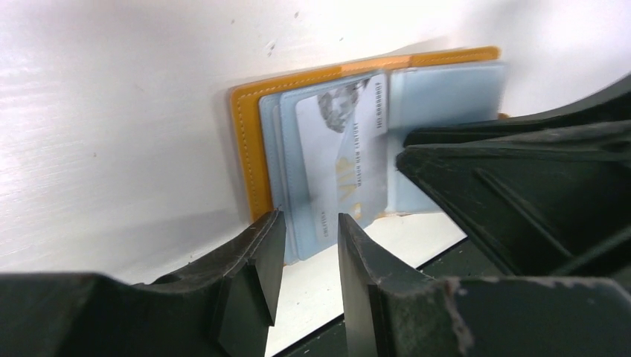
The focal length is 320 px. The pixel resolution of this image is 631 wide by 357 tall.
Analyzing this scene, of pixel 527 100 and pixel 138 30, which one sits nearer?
pixel 138 30

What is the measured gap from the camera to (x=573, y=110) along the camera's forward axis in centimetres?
15.8

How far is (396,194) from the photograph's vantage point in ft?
0.641

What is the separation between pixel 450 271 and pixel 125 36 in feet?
1.061

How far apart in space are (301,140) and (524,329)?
12.7 centimetres

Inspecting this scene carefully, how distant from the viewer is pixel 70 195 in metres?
0.115

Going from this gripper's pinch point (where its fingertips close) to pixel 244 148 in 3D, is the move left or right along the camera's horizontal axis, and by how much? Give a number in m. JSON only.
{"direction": "left", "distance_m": 0.028}

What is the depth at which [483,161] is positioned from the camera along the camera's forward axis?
0.141 metres

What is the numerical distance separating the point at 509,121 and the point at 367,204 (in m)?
0.086

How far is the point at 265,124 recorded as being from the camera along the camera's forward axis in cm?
13.8

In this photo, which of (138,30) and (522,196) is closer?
(138,30)

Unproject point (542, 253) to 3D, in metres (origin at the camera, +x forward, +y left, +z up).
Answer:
(0.138, -0.096, -0.031)

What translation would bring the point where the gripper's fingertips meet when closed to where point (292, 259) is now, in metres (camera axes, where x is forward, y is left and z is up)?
(0.029, 0.011, -0.026)

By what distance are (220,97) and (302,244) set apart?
0.282ft

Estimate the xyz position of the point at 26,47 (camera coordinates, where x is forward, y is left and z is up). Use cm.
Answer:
(9.4, 8.6, 4.0)

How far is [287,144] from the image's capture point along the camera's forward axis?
146 mm

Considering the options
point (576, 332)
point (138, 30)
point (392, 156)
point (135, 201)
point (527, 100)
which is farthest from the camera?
point (527, 100)

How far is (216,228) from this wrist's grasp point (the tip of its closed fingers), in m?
0.045

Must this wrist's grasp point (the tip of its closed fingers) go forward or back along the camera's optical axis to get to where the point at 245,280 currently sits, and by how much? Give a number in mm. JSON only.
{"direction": "back", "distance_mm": 71}

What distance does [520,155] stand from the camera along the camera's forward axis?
0.133 m

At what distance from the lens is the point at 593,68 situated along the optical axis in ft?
1.054

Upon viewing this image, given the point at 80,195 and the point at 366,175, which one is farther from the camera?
the point at 366,175

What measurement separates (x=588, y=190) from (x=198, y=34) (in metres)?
0.161

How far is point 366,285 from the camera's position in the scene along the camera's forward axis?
67 mm

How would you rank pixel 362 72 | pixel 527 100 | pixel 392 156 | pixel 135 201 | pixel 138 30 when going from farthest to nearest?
pixel 527 100 → pixel 392 156 → pixel 362 72 → pixel 135 201 → pixel 138 30

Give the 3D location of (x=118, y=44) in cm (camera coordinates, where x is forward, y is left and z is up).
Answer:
(10.6, 6.7, 4.5)

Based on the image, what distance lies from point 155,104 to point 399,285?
10.6cm
